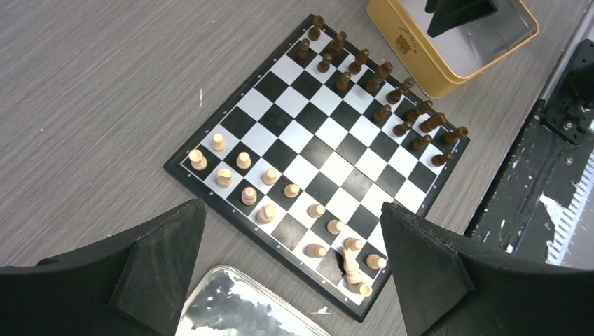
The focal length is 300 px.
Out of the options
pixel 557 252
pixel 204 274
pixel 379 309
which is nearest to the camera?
pixel 204 274

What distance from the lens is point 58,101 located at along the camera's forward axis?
1.134 feet

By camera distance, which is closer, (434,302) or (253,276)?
(434,302)

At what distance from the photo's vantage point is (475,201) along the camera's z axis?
1.352 ft

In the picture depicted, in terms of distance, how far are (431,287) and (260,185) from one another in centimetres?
26.8

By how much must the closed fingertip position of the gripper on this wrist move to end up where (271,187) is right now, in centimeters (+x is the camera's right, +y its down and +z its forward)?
(-2.6, 0.4, 20.0)

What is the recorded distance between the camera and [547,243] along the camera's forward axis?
0.411 meters

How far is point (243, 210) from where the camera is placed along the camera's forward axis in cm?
33.8

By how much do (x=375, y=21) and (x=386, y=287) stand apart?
0.370 metres

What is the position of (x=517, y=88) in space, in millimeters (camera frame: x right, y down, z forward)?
(347, -126, 473)

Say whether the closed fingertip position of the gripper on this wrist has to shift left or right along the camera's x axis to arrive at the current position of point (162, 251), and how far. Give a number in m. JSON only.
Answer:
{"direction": "left", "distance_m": 0.042}

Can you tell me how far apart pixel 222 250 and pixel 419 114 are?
291 millimetres

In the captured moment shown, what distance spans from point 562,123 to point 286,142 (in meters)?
0.430

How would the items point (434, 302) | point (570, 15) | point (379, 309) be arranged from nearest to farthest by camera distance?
point (434, 302) < point (379, 309) < point (570, 15)

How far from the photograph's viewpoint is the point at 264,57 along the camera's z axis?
405 millimetres

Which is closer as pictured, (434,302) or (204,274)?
(434,302)

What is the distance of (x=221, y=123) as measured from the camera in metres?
0.357

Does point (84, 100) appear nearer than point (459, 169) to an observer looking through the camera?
Yes

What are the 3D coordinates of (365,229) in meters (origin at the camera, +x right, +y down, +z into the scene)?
(0.081, 0.072, 0.358)

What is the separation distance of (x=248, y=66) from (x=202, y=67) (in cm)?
5.9

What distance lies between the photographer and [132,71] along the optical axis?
369mm

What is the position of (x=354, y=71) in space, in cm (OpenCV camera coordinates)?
(7.7, -12.8, 40.1)

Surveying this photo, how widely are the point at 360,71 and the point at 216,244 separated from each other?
0.941 ft

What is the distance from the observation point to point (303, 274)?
33.5 cm

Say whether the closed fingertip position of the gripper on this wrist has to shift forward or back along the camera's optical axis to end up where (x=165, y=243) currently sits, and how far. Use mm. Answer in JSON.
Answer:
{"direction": "back", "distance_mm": 45}

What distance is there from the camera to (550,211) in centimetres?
42.7

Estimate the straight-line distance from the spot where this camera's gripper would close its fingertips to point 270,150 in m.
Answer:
0.216
